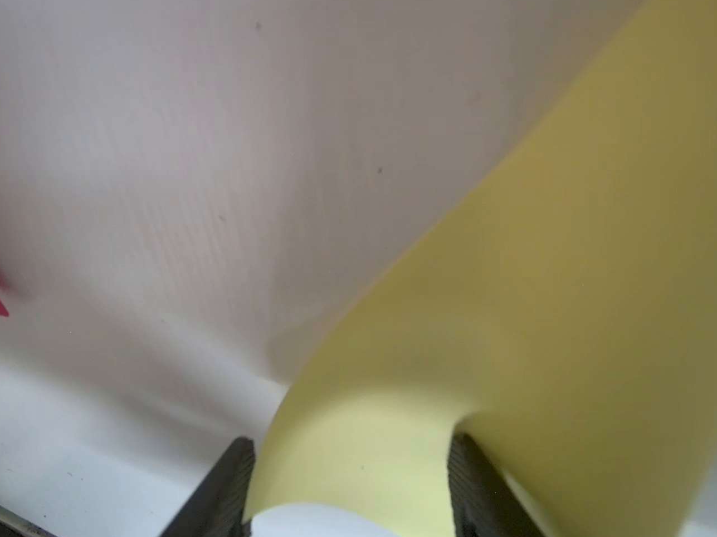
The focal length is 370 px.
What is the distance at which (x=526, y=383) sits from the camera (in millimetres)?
80

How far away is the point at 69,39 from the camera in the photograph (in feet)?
0.24

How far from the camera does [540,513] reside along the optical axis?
9.6 centimetres

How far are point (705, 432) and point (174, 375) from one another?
13.6cm

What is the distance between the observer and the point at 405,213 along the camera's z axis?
7.4 centimetres

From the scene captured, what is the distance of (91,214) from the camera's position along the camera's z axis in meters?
0.10

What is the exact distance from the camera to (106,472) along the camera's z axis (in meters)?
0.18

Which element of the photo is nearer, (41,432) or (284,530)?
(284,530)

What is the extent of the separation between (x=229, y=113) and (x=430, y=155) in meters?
0.04

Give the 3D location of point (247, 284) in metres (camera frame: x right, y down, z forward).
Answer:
(-0.028, 0.003, 0.095)

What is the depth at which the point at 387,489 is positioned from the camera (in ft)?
0.36

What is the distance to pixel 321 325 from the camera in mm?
94

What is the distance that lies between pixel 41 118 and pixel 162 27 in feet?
0.15

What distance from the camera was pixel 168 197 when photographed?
0.09 m

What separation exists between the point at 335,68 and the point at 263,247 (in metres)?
0.04

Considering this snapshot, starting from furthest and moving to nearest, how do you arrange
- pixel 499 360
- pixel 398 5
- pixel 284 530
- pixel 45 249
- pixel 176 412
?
1. pixel 284 530
2. pixel 176 412
3. pixel 45 249
4. pixel 499 360
5. pixel 398 5

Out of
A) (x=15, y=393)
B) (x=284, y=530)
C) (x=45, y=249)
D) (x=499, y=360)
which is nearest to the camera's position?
(x=499, y=360)

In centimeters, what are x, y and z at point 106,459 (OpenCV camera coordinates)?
(-11.8, 8.3, 17.5)

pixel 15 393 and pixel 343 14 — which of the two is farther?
pixel 15 393

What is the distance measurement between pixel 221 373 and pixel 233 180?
0.06 meters

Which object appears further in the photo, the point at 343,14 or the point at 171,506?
the point at 171,506

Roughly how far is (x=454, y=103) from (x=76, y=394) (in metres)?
0.18

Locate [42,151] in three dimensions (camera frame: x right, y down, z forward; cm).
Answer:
(-8.2, -2.8, 9.2)
